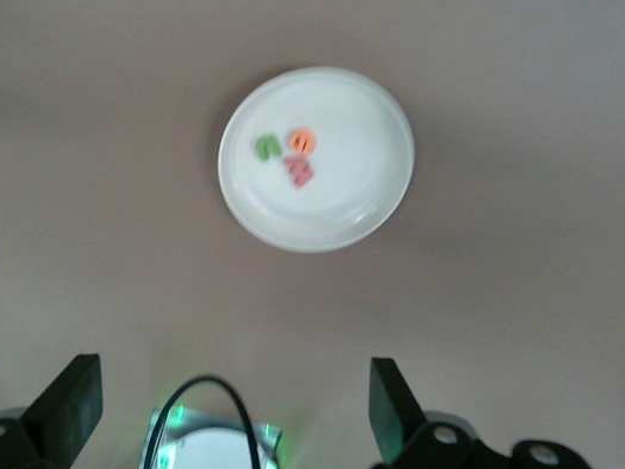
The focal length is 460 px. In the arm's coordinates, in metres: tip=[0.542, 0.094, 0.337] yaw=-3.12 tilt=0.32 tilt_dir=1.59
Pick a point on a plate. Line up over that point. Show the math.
Plate: pixel (316, 163)
Where the gripper would land: (255, 123)
Error right in the picture: about 0.063 m
Error up in the picture: about -0.044 m
Picture right, in the arm's axes = (cos(yaw), sin(yaw)) = (cos(-3.12), sin(-3.12)) = (-1.000, -0.022)
Picture up, in the arm's axes = (-sin(yaw), cos(yaw)) = (0.022, -1.000)
Move = error right * picture right + error up * picture up = 0.063 * (-1.000, -0.022) + (-0.044) * (0.022, -1.000) = (-0.064, 0.043) m
New position = tip + move = (0.542, 0.094) + (-0.064, 0.043) = (0.478, 0.137) m
Distance to move = sqrt((-0.064)^2 + 0.043^2) = 0.077 m
Lined up to begin with (within 0.02 m)? 0.077 >= 0.02, so no
